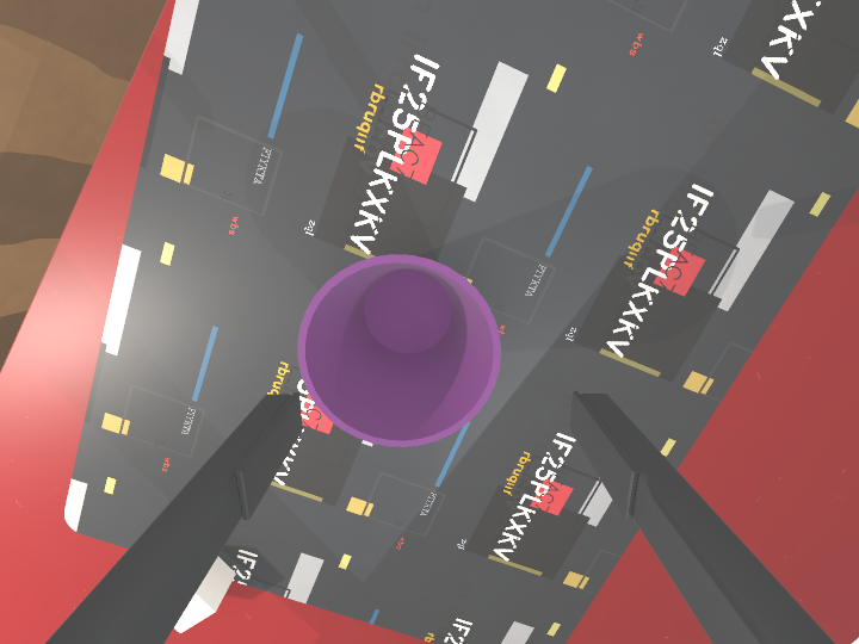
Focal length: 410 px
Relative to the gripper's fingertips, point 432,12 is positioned 0.2 cm left, 14.7 cm up and 12.6 cm forward.
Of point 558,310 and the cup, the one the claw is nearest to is the cup.
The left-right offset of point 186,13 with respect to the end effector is 12.1 cm left.
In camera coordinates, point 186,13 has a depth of 19.8 cm.
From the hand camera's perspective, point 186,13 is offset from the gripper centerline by 14.6 cm up.
